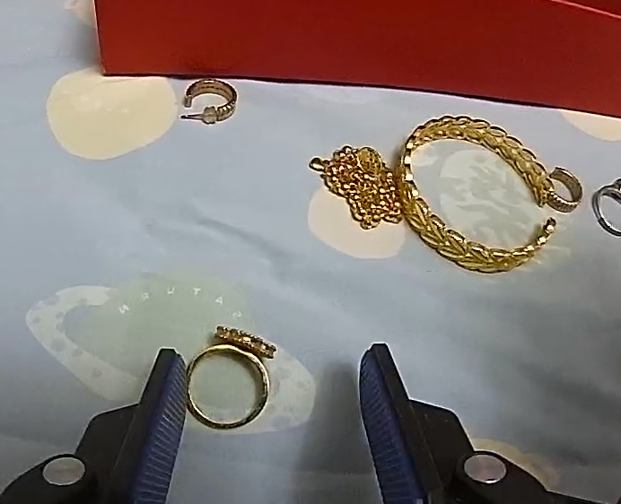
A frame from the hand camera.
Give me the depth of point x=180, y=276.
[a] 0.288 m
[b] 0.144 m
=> b
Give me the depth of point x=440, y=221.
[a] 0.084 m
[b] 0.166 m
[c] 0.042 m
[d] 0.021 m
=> b
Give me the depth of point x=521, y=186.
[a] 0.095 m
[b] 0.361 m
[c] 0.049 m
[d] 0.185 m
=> d
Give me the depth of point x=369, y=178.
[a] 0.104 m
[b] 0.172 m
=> b
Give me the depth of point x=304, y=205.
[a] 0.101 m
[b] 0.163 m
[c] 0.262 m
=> b
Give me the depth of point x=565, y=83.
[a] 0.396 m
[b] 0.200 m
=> b
